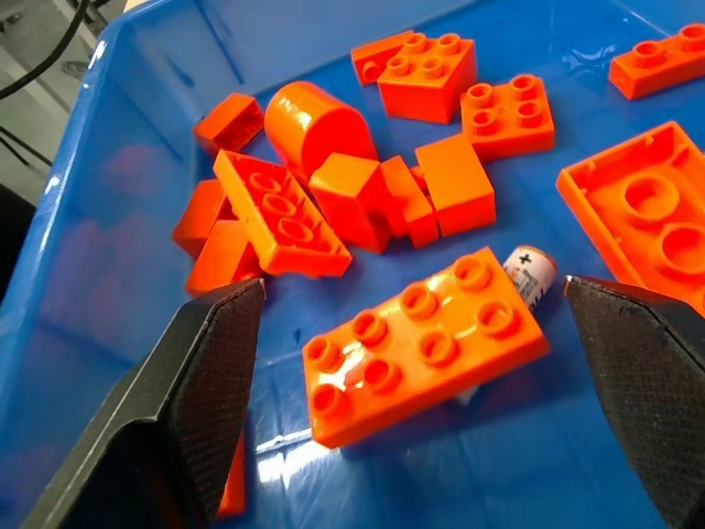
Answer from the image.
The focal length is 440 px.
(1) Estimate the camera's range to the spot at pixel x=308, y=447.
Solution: 12.4 cm or so.
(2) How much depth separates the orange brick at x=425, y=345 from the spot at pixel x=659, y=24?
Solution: Looks like 6.4 cm.
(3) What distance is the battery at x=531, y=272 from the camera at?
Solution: Roughly 11.9 cm.
